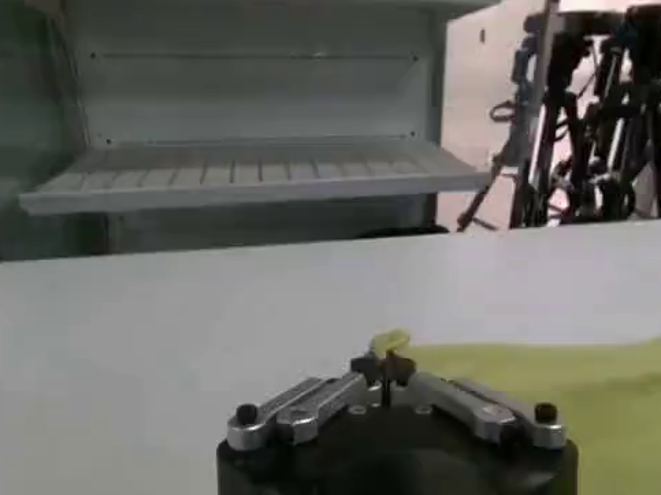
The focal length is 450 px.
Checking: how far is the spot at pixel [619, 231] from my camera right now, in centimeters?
50
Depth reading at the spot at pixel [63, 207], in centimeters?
84
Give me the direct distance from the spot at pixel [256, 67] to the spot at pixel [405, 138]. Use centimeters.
43
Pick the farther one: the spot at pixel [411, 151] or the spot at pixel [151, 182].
spot at pixel [411, 151]
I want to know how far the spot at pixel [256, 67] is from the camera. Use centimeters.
114
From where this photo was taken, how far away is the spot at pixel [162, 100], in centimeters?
113
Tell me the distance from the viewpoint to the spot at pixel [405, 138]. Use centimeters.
125
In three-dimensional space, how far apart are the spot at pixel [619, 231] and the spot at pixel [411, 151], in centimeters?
67
